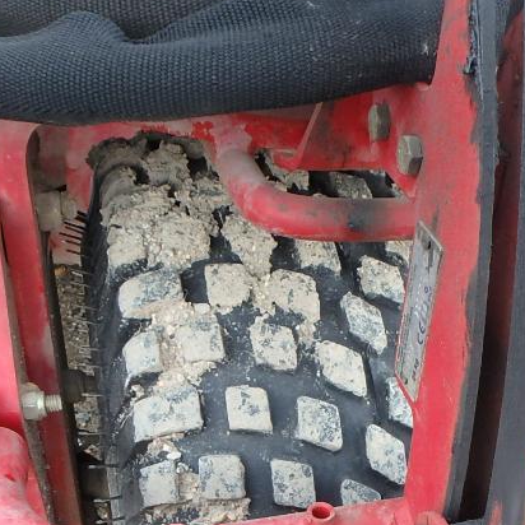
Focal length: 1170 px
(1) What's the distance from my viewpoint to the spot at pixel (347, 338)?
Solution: Somewhere near 85.6 cm.
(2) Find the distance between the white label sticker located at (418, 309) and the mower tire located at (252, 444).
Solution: Estimated: 17.1 cm.
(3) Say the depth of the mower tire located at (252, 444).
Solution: 81.0 cm from the camera.
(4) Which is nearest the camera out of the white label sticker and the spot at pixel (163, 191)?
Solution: The nearer one is the white label sticker.
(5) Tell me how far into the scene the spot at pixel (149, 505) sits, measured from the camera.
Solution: Estimated at 79.9 cm.
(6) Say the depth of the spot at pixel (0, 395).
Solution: 79.6 cm.
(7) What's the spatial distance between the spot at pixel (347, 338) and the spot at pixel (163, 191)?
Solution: I'd say 19.5 cm.
